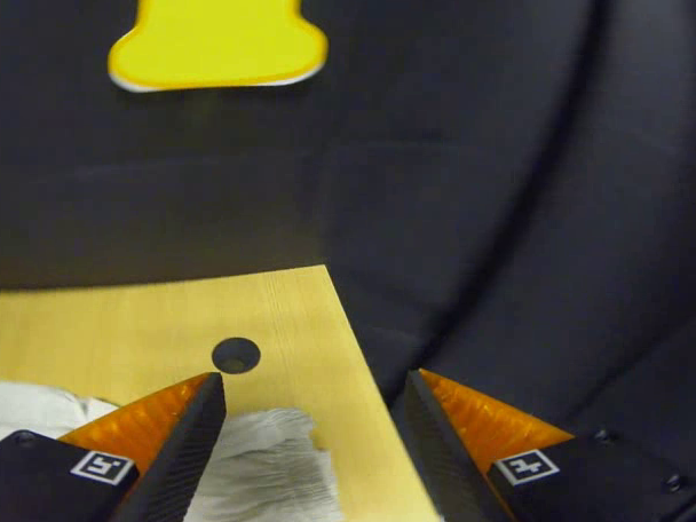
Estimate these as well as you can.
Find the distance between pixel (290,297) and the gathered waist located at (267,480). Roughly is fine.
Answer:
Around 27 cm.
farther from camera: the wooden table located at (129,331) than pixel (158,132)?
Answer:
Yes.
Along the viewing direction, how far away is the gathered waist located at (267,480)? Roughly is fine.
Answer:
Around 26 cm.
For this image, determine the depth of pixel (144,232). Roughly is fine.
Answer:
Around 35 cm.
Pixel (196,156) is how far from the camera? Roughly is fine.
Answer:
Around 28 cm.
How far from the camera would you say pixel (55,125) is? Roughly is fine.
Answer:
Around 20 cm.
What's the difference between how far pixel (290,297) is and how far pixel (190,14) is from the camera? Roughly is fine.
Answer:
Around 30 cm.
